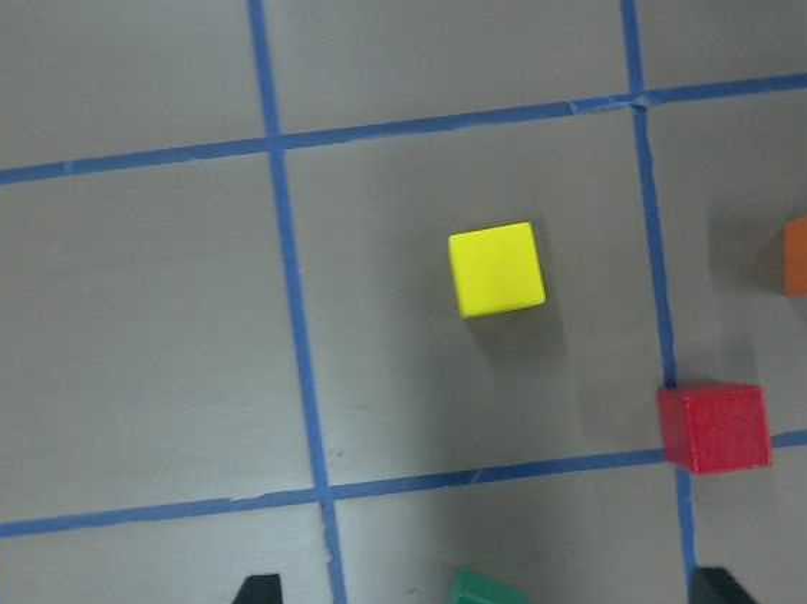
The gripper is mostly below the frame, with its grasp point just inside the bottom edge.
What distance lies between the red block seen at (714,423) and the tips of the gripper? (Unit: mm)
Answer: roughly 287 mm
